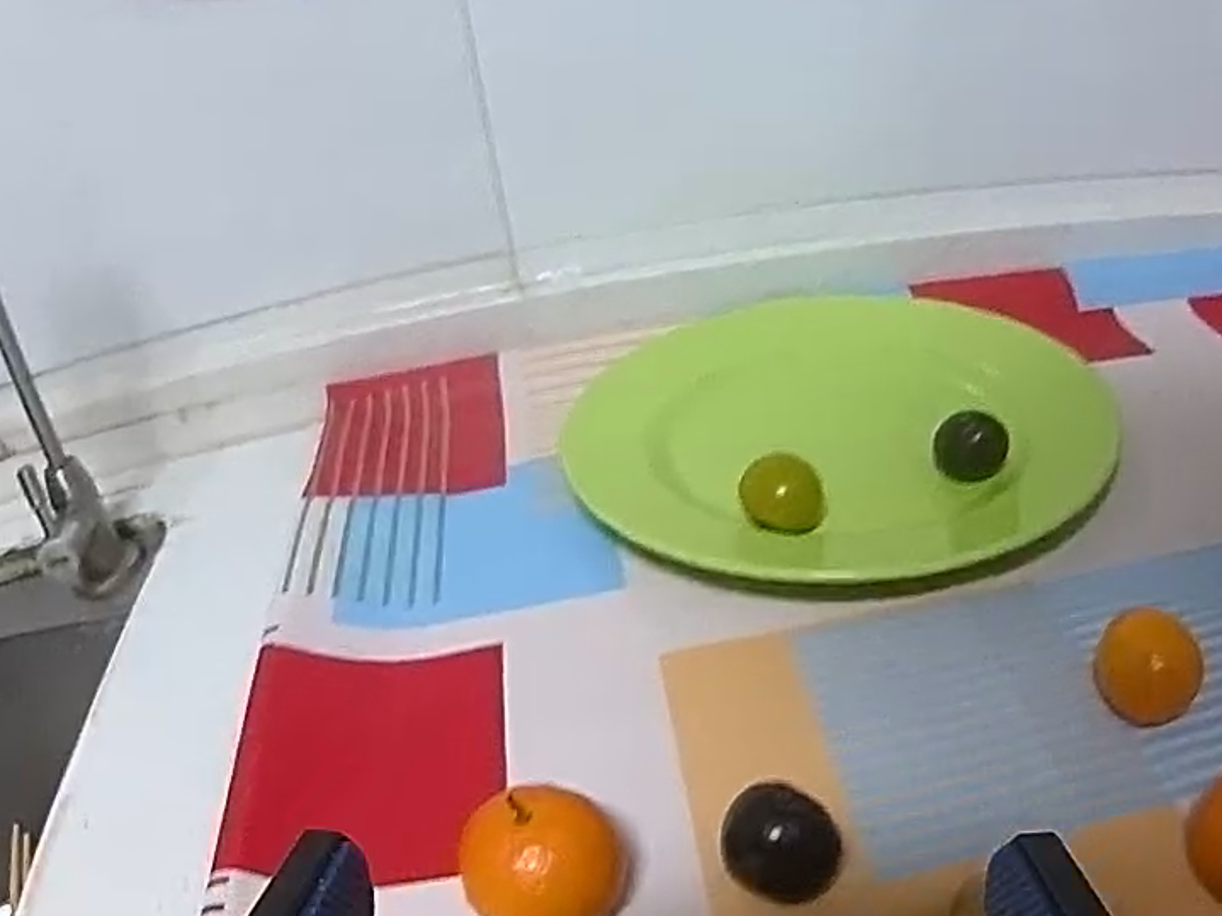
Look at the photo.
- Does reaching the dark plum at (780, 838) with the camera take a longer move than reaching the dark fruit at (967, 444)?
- no
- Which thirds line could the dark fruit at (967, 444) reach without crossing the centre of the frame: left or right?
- right
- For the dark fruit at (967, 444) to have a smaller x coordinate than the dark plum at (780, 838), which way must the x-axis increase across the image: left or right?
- left
